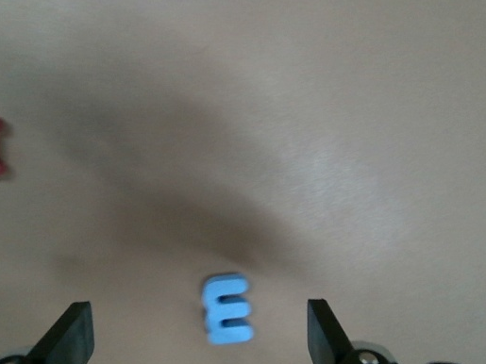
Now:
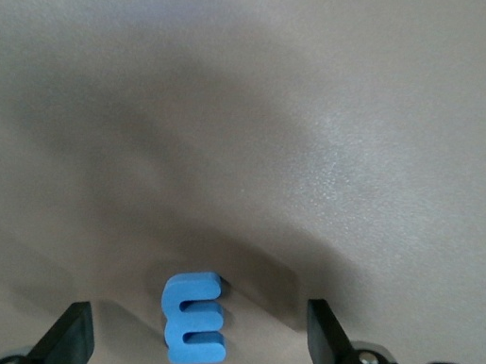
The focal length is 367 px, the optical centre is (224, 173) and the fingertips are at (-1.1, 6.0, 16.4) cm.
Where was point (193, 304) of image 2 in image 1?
[226, 298]
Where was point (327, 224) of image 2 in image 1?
[321, 235]
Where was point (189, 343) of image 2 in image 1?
[224, 327]
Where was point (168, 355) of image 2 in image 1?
[208, 338]
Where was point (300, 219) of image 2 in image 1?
[301, 232]
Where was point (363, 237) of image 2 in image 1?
[348, 242]
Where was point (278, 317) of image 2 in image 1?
[290, 306]
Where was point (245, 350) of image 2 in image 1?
[266, 331]
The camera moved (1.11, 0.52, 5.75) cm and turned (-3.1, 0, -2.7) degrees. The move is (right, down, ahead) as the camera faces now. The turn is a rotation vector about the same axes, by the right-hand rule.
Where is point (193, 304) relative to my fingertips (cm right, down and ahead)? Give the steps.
In image 1: (226, 298)
Lens distortion: small
With the camera's turn undone = (226, 298) rotated by (3.1, 0, 2.7) degrees = (221, 276)
Parallax in x = 221 − 193 = 28 px
Pixels from centre = 221 − 224 = -3 px
Depth = (focal length × move right − pixels from centre × move ahead) / parallax = (367 × 1.11 − (-3) × 5.75) / 28 = (407.37 − (-17.25)) / 28 = 424.62 / 28 = 15.2 cm
Right of the camera = (x − centre x) × depth / focal length = (193 − 224) × 15.2 / 367 = -1.3 cm
Down from the camera = (y − centre y) × depth / focal length = (304 − 173) × 15.2 / 367 = 5.4 cm
From the fingertips = (right, down, depth) − fingertips = (-1.3, 5.4, 15.2) − (-1.1, 6.0, 16.4) = (-0.2, -0.6, -1.2) cm
Is that point where the fingertips would close? yes
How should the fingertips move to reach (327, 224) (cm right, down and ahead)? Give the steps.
In image 1: (321, 235)
Lens distortion: small
With the camera's turn undone = (321, 235) rotated by (3.1, 0, 2.7) degrees = (318, 219)
Parallax in x = 318 − 327 = -9 px, too small to triangulate
Depth ≈ 14.4 cm
Right of the camera = (x − centre x) × depth / focal length = (327 − 224) × 14.4 / 367 = 4.0 cm
Down from the camera = (y − centre y) × depth / focal length = (224 − 173) × 14.4 / 367 = 2.0 cm
From the fingertips = (right, down, depth) − fingertips = (4.0, 2.0, 14.4) − (-1.1, 6.0, 16.4) = (5.1, -4.0, -2.0) cm
Is that point where the fingertips would close? no
